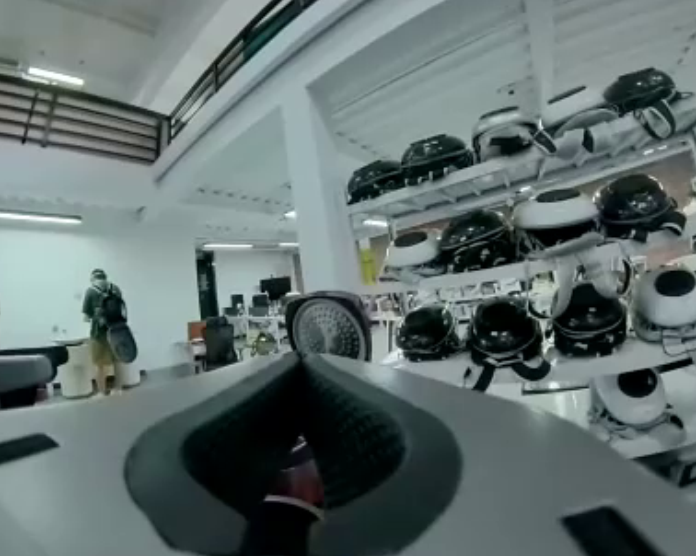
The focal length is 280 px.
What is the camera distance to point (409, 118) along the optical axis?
2.469m

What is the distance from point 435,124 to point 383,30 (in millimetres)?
1756

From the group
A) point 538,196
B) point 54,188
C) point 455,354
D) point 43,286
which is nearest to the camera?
point 538,196

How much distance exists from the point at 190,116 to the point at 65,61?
159.06 inches

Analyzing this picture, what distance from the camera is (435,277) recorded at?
1.256 meters

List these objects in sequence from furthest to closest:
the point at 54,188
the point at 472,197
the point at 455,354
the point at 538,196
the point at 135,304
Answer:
the point at 135,304
the point at 54,188
the point at 472,197
the point at 455,354
the point at 538,196

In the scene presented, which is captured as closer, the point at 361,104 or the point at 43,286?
the point at 361,104

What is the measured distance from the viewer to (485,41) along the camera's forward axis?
146.1 cm

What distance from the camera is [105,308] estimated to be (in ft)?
8.166

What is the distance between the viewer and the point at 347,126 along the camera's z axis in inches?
95.84

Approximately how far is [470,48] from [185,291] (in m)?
5.031

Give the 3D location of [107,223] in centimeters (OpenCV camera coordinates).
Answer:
(-366.1, -69.1, 327.3)

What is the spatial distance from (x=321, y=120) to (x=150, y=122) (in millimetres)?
2981

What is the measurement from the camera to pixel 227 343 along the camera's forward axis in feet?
13.510

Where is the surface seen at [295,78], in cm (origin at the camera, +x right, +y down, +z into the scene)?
(-29.3, -122.3, 141.5)

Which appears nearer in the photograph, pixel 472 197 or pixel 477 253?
pixel 477 253

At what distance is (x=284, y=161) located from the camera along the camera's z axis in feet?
9.554

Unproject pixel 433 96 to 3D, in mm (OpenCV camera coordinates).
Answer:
(816, -1554, 2128)

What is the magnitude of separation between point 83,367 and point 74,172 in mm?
2363

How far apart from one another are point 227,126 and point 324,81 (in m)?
0.964

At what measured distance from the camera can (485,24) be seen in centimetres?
130.4

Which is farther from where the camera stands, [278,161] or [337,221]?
[278,161]

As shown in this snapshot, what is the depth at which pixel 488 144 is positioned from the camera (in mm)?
1012
